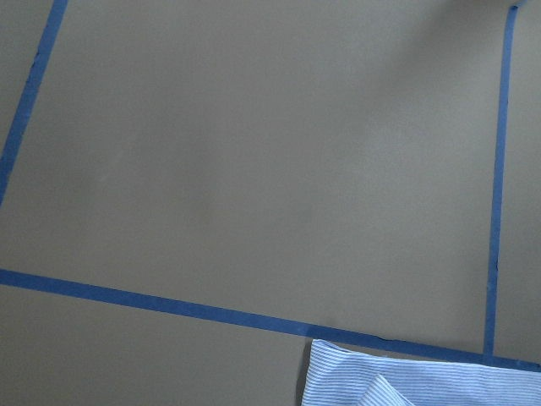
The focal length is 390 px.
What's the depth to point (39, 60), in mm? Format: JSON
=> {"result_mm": 283}
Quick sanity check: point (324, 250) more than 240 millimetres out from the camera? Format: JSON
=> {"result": true}
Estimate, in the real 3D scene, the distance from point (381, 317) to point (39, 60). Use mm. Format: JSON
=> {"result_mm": 320}
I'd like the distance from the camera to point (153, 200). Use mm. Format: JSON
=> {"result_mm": 285}
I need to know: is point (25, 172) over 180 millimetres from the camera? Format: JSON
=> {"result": true}
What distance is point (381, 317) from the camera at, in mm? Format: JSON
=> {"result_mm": 307}
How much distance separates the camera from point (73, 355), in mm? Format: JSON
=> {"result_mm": 260}
